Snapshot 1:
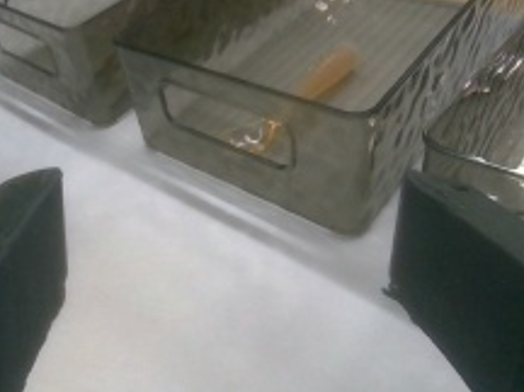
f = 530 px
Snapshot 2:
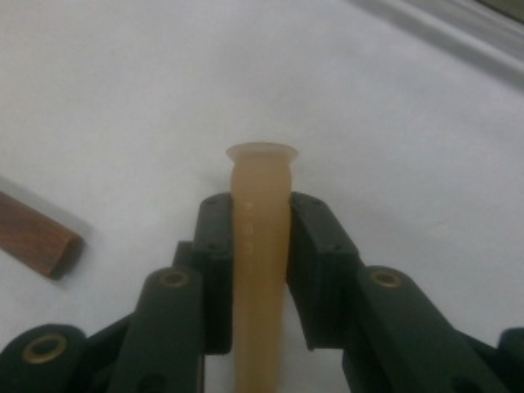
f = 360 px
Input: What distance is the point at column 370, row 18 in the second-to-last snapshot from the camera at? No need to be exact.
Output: Seen from the camera, the point at column 370, row 18 in the second-to-last snapshot lies at a depth of 421 mm.
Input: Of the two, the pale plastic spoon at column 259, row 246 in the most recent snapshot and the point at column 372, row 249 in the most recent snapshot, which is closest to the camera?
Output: Between the pale plastic spoon at column 259, row 246 in the most recent snapshot and the point at column 372, row 249 in the most recent snapshot, the lens is nearest to the pale plastic spoon at column 259, row 246 in the most recent snapshot.
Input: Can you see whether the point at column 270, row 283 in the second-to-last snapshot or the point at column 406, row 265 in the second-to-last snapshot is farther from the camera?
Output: Of the pair the point at column 270, row 283 in the second-to-last snapshot and the point at column 406, row 265 in the second-to-last snapshot, the one farther out is the point at column 270, row 283 in the second-to-last snapshot.
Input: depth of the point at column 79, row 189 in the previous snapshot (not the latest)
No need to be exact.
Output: The point at column 79, row 189 in the previous snapshot (not the latest) appears at a camera distance of 306 mm.
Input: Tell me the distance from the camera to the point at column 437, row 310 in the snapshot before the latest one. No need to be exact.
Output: The estimated depth of the point at column 437, row 310 in the snapshot before the latest one from the camera is 91 mm.
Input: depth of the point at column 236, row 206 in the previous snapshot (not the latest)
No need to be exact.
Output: The point at column 236, row 206 in the previous snapshot (not the latest) lies at roughly 289 mm from the camera.
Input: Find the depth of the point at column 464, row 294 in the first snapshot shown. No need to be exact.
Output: The point at column 464, row 294 in the first snapshot shown sits 84 mm from the camera.
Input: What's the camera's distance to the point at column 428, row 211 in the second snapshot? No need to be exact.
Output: As far as I can tell, the point at column 428, row 211 in the second snapshot is 126 mm from the camera.
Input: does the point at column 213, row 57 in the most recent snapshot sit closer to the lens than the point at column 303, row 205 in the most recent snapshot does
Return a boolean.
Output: false
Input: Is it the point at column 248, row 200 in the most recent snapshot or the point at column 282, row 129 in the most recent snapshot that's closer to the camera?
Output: Between the point at column 248, row 200 in the most recent snapshot and the point at column 282, row 129 in the most recent snapshot, the lens is nearest to the point at column 248, row 200 in the most recent snapshot.
